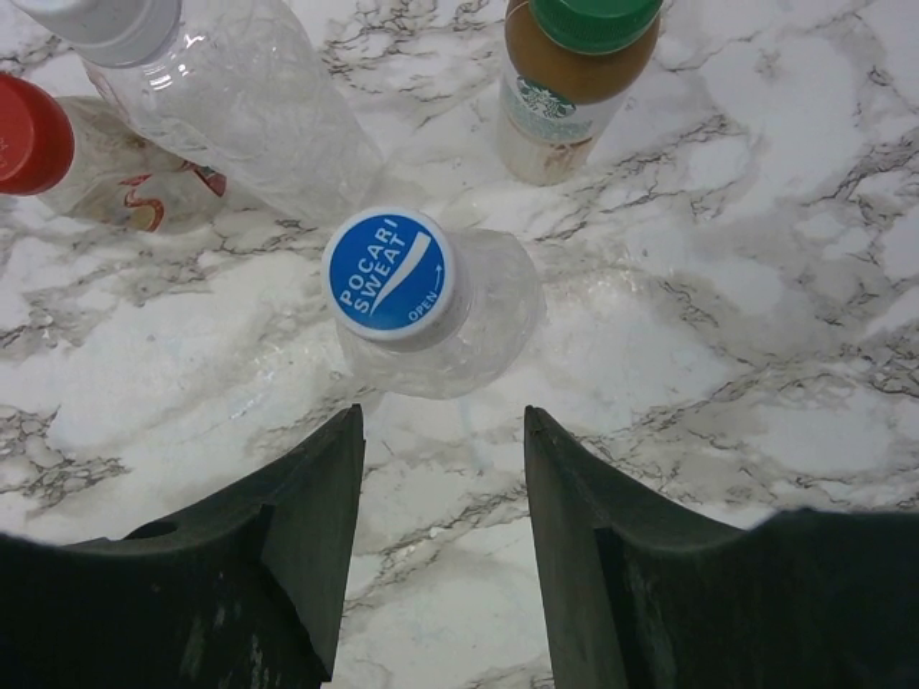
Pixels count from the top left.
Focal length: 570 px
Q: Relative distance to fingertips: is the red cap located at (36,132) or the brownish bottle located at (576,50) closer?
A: Looks like the brownish bottle.
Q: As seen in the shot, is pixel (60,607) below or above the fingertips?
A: In the shot, pixel (60,607) is below the fingertips.
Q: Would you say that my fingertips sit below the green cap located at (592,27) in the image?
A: Yes.
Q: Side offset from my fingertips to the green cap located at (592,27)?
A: 43 millimetres to the right to line up with the green cap located at (592,27).
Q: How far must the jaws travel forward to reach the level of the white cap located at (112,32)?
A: About 59 millimetres along the axis.
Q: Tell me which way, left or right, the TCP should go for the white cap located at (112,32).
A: Left.
